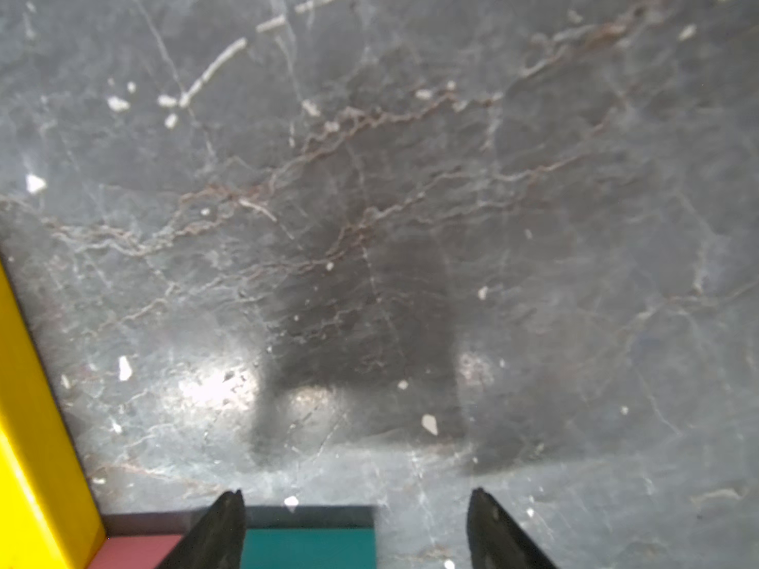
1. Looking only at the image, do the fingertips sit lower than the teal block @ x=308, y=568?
No.
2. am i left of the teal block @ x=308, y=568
no
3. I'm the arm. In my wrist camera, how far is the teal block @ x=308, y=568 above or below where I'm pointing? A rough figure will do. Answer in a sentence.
In the end effector's frame, the teal block @ x=308, y=568's up/down displacement from the approach line is 2 centimeters down.
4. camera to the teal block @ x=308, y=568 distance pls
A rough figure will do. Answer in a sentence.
The camera is separated from the teal block @ x=308, y=568 by 10 centimeters.
